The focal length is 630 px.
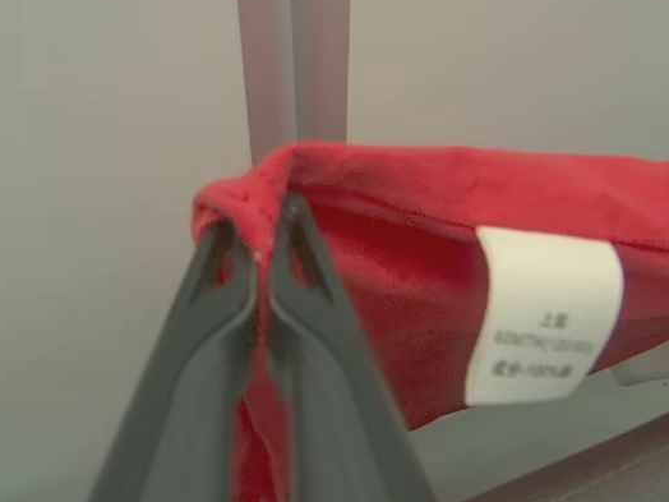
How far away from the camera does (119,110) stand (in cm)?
31.3

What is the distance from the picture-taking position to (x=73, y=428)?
428 millimetres

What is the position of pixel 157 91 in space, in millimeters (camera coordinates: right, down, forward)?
(-93, -84, 317)

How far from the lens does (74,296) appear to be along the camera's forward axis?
14.47 inches

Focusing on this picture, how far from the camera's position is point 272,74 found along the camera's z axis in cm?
34.6

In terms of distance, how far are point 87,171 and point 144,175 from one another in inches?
1.28

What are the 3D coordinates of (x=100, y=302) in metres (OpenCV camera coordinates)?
(-0.145, 0.033, 0.379)

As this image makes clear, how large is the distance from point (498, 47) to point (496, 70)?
0.017 meters

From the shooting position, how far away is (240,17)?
1.038 ft

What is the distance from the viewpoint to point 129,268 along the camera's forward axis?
37.4 cm

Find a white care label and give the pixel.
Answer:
(544, 318)

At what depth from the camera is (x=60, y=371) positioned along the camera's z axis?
395mm

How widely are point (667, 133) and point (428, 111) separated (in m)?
0.241

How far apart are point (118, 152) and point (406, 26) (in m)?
0.189

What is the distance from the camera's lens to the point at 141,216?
35.7cm
